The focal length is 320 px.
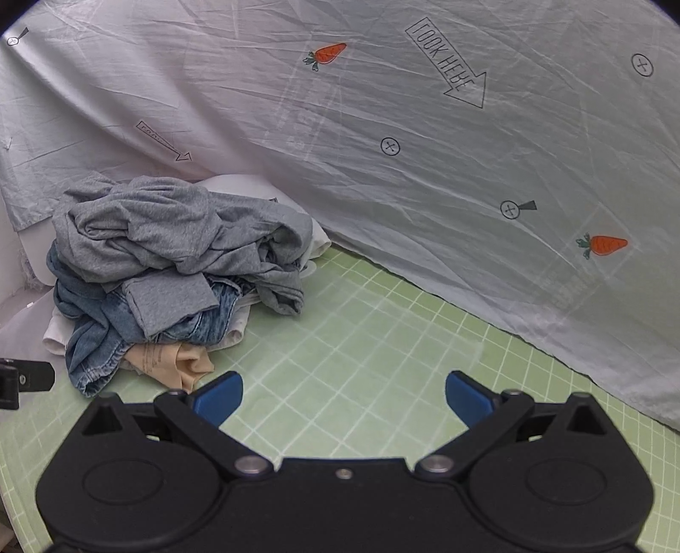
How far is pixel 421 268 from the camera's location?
483mm

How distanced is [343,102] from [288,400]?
408 mm

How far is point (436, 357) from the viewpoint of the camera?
382 millimetres

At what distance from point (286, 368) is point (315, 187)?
29.3cm

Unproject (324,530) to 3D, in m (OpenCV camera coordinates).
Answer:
(-0.003, 0.037, 0.039)

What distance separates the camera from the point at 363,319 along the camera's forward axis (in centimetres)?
42.2

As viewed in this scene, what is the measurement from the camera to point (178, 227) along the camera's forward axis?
32.7cm

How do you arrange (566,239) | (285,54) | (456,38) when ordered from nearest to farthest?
(456,38) < (566,239) < (285,54)

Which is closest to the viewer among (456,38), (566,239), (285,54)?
(456,38)

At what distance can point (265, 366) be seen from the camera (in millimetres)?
352

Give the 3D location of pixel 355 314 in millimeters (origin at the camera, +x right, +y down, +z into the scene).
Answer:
(12, 25, 428)

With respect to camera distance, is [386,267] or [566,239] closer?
[566,239]

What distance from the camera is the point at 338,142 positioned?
0.44 metres

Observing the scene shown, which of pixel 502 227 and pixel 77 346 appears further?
pixel 502 227

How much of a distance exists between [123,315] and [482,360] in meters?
0.44

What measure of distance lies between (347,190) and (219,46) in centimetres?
34.1

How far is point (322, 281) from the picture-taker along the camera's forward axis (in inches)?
18.58

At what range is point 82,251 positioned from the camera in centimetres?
25.6

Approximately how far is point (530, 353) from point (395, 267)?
0.812ft

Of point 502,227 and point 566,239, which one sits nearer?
point 566,239

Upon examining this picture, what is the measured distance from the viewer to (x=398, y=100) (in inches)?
14.55

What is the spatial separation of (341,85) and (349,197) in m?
0.18

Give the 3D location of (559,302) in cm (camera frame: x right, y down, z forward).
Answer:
(31.0, 1.0, 38.8)
